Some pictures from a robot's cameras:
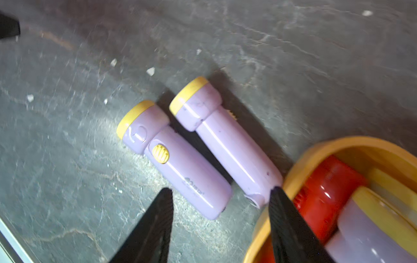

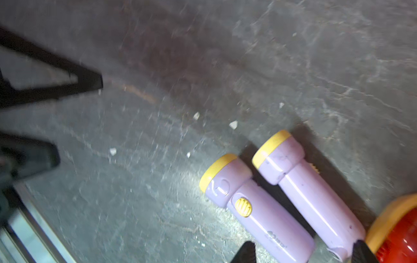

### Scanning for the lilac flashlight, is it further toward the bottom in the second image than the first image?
yes

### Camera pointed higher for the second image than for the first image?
yes

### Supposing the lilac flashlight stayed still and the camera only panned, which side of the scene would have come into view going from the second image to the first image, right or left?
right

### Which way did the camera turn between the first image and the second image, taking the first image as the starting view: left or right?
left

